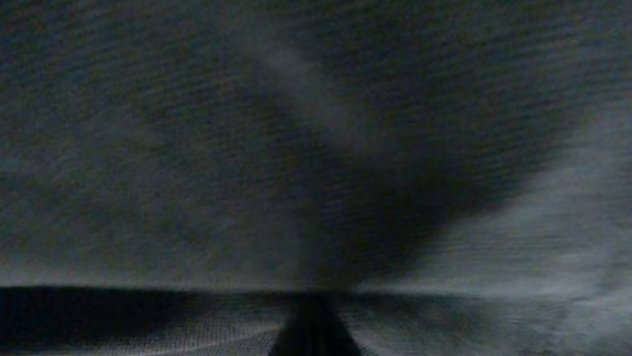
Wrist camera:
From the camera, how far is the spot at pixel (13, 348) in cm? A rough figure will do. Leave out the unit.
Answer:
10
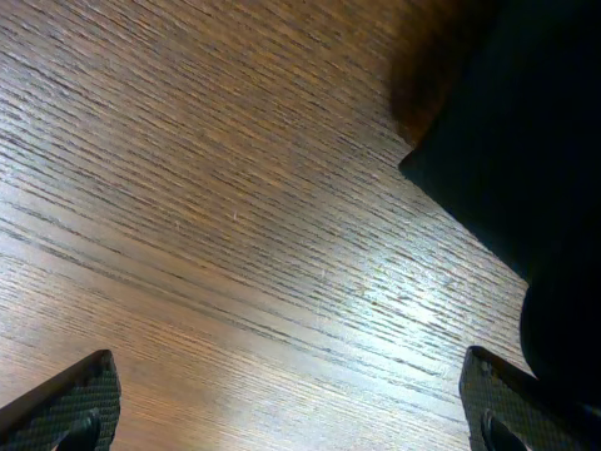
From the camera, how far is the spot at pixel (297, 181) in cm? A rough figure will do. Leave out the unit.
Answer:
10
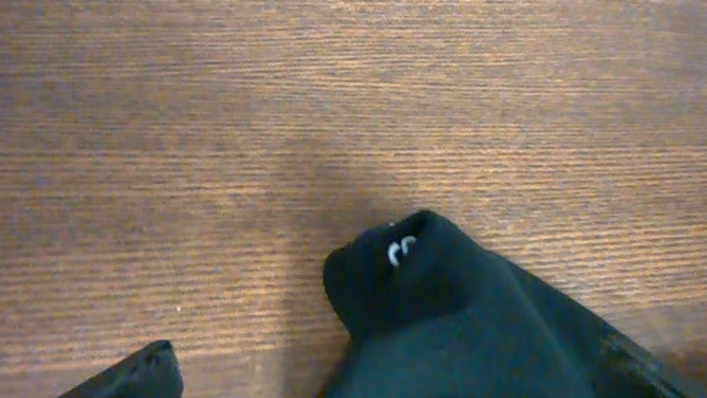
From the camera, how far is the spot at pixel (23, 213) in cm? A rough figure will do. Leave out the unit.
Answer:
15
